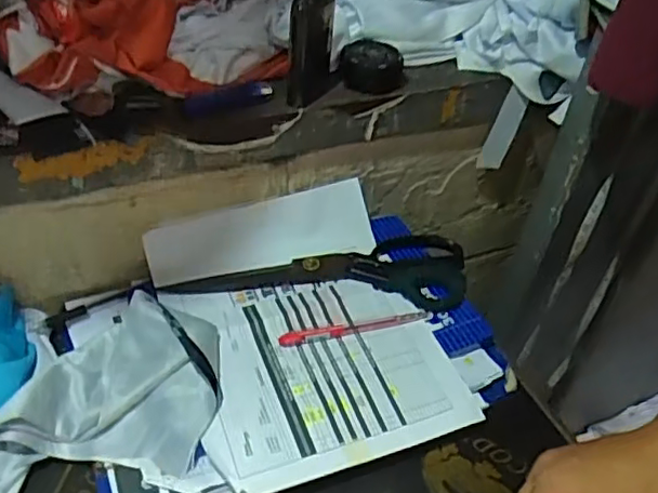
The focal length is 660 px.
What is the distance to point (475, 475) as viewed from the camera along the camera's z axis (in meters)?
0.511

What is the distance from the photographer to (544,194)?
0.728 m

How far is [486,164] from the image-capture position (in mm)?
715

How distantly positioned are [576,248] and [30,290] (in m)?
0.549

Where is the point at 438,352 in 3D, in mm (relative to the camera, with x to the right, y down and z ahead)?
(97, 94, 579)

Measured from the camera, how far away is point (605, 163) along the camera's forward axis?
651 mm

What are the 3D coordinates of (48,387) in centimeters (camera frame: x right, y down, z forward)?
(-21.4, 10.8, 50.1)

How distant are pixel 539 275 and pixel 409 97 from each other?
11.22 inches

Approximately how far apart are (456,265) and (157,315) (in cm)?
28.5

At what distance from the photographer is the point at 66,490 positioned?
48.2cm

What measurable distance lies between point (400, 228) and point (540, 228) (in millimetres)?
165

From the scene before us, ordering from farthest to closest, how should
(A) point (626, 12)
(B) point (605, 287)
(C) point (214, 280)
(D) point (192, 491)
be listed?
(B) point (605, 287) → (C) point (214, 280) → (A) point (626, 12) → (D) point (192, 491)

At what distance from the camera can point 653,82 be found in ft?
1.730

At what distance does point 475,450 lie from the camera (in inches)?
20.76

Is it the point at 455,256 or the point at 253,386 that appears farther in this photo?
the point at 455,256

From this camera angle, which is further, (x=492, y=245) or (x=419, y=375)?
(x=492, y=245)

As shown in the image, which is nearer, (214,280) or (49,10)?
(49,10)

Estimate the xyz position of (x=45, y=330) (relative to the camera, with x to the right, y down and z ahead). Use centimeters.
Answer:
(-24.4, 7.2, 56.5)

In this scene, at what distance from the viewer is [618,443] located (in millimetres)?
437

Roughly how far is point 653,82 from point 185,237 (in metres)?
0.422

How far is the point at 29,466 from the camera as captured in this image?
47.9cm

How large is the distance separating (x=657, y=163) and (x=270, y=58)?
41.7 centimetres

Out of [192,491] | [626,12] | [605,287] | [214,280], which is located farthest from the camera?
[605,287]
